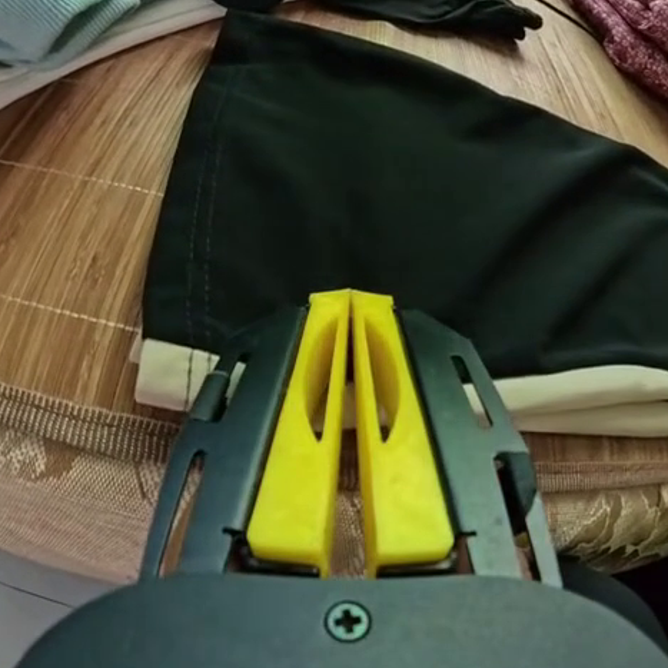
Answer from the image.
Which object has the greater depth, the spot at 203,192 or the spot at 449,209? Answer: spot at 449,209
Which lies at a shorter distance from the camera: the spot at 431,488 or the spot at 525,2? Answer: spot at 431,488
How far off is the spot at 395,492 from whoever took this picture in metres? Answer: 0.071
